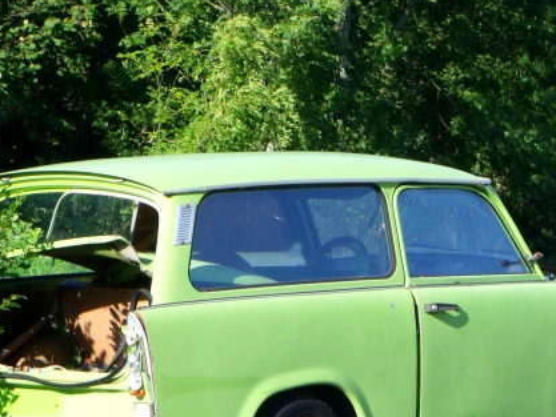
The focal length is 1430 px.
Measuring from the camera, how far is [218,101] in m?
18.9

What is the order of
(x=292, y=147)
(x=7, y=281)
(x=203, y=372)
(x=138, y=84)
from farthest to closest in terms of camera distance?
(x=138, y=84) > (x=292, y=147) > (x=7, y=281) > (x=203, y=372)

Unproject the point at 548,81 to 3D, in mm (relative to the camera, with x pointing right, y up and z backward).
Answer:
(5268, 2465, -27825)

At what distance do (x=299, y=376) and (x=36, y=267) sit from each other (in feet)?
12.2

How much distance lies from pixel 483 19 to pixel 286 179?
21.0 meters

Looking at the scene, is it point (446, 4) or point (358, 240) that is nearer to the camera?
point (358, 240)

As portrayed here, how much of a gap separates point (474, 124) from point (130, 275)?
20.2 metres

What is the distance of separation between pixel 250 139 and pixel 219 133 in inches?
16.8

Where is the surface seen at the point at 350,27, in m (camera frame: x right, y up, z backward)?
(1.28, 3.23, -25.56)

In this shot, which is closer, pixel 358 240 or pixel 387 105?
pixel 358 240

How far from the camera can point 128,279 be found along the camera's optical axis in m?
7.59

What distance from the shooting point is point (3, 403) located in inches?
272

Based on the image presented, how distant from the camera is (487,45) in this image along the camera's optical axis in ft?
90.7

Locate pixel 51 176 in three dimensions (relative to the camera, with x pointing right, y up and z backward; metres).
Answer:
(-1.19, 0.17, -7.55)

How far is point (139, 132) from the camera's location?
1012 inches

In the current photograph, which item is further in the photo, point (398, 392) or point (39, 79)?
point (39, 79)

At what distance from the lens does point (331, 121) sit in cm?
2324

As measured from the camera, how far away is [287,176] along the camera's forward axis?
7197 millimetres

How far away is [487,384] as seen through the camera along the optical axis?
744cm

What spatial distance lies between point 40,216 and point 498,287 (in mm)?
2481

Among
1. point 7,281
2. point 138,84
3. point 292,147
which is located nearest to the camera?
point 7,281

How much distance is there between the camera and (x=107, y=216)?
7.48m

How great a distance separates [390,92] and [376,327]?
20524mm
